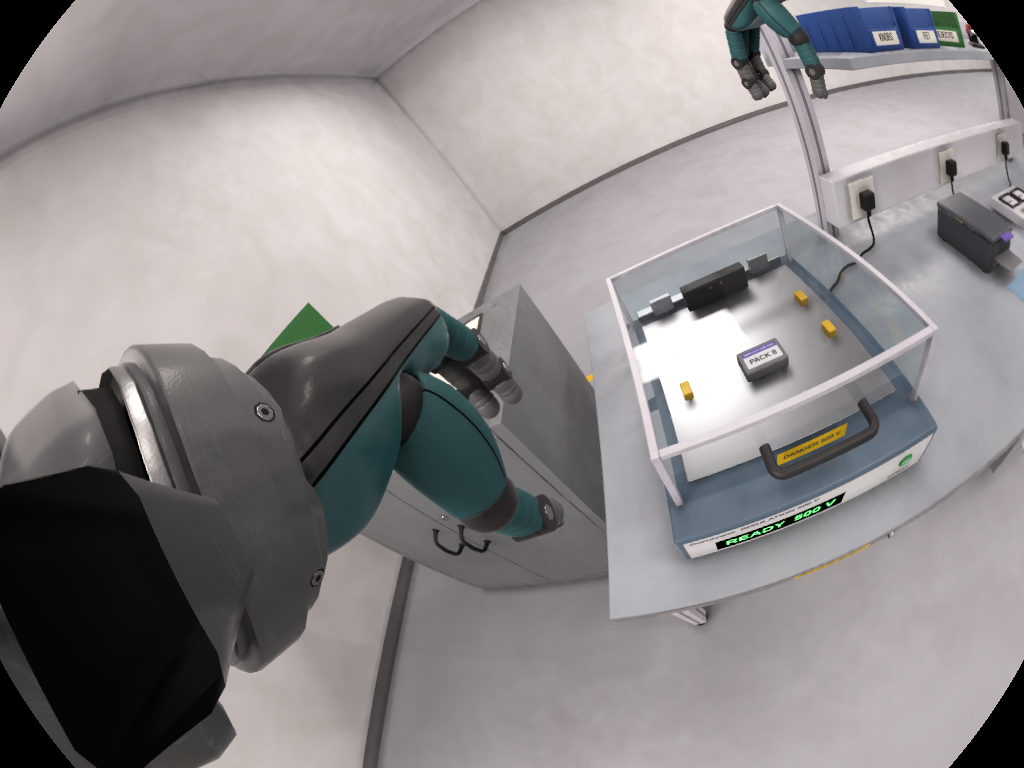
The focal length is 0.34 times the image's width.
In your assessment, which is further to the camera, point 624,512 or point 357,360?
point 624,512

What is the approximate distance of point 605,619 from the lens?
979mm

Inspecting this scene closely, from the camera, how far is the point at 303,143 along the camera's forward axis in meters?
1.948

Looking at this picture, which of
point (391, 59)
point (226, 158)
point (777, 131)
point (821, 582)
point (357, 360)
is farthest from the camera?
point (391, 59)

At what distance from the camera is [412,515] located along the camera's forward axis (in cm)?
81.5

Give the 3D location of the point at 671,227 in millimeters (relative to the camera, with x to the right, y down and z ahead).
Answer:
(1265, -1241, 2394)

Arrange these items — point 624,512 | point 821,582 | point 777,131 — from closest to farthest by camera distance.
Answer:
point 624,512 < point 821,582 < point 777,131

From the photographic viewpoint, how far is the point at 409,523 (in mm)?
857

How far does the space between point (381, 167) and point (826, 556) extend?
3.822 m

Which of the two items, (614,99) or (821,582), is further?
(614,99)

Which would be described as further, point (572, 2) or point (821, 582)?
point (572, 2)

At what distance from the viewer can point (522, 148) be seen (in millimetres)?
4107

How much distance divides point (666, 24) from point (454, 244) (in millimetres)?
4286

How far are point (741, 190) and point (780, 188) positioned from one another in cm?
36.0

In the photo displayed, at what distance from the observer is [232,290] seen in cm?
128.6

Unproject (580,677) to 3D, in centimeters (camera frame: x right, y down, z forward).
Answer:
(22.8, 97.9, 86.6)

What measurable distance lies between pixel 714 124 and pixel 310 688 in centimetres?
665.4

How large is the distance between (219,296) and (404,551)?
4.664ft

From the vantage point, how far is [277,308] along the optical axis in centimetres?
150.9

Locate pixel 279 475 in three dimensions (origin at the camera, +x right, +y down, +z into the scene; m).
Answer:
(-0.036, 0.014, 0.044)

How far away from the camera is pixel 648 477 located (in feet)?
1.616

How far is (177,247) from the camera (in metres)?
1.026

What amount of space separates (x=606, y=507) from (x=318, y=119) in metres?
3.576
